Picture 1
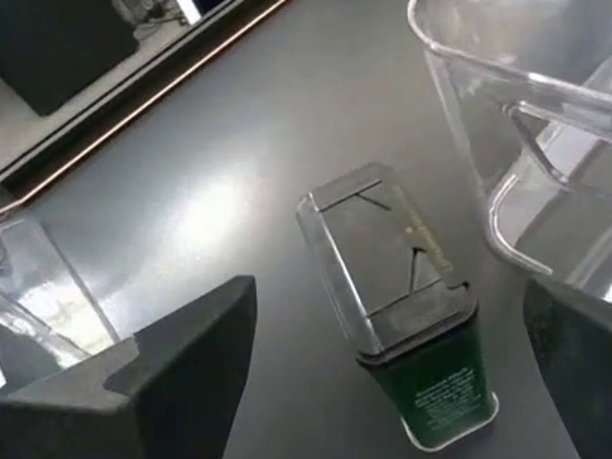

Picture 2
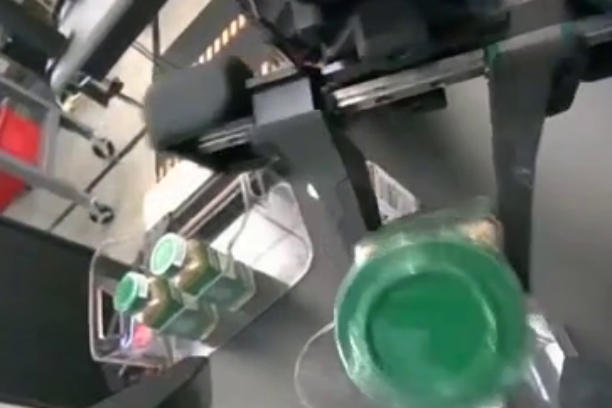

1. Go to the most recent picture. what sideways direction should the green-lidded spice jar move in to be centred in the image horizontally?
right
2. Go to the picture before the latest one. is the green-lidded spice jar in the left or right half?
right
